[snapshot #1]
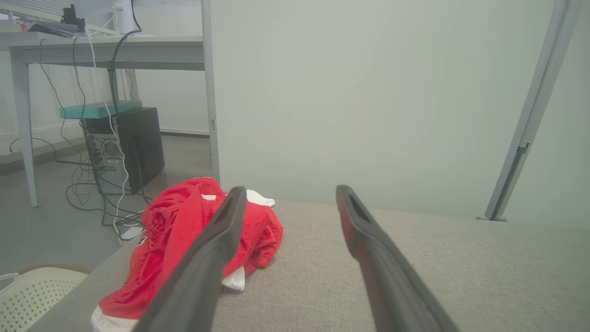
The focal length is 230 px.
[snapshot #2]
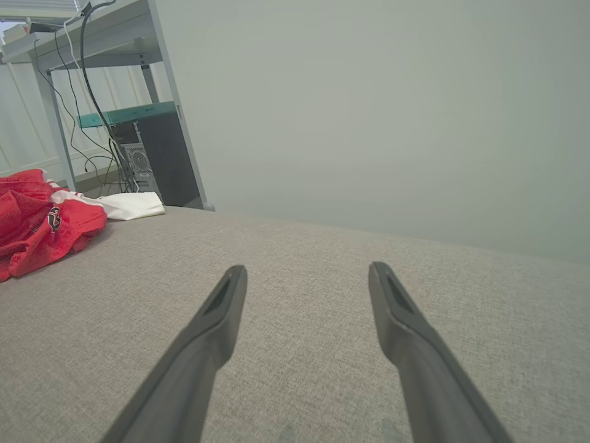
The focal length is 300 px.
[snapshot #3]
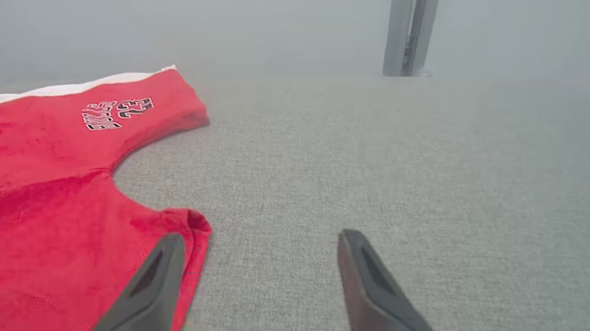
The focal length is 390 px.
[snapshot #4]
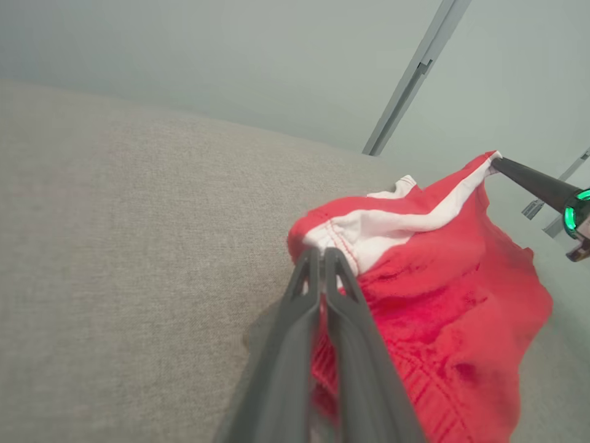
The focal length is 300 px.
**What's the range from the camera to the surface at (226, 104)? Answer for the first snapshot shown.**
around 72.5 centimeters

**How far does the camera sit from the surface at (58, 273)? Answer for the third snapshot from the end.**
around 30.3 centimeters

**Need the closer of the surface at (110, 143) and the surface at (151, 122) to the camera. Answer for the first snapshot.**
the surface at (110, 143)

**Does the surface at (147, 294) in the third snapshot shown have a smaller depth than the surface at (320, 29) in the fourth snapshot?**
yes

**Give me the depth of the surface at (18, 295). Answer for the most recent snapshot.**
around 12.3 centimeters

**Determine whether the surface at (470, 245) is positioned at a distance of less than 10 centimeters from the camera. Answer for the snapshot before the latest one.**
no

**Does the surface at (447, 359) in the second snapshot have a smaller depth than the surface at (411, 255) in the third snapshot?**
yes

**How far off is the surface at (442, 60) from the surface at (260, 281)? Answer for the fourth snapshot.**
around 73.2 centimeters

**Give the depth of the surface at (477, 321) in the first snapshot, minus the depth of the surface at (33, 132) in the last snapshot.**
3.4 centimeters

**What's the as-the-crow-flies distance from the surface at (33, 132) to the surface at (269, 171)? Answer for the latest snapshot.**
around 15.6 centimeters

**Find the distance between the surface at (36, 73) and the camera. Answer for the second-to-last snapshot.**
around 71.2 centimeters

